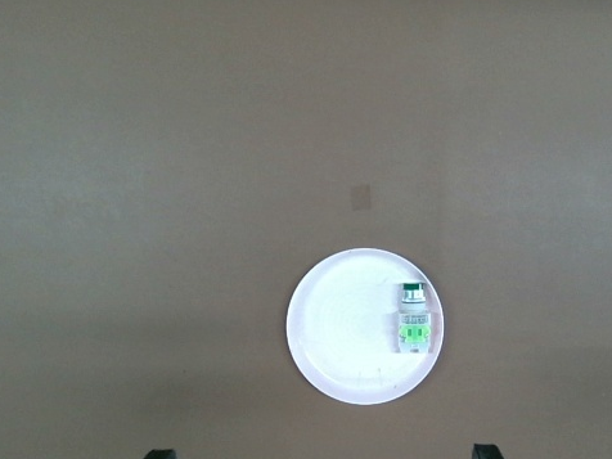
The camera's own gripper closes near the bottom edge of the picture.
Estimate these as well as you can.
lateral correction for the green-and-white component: Right
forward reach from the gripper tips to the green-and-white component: 41 cm
